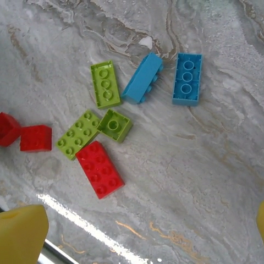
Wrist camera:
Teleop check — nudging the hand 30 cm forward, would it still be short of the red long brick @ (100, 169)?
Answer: No.
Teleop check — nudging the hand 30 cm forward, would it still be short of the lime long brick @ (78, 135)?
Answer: No.
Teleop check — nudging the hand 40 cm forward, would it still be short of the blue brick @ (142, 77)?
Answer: No.
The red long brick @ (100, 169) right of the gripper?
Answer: No.
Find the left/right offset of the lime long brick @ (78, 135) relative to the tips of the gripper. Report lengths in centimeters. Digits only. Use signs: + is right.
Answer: -9.2
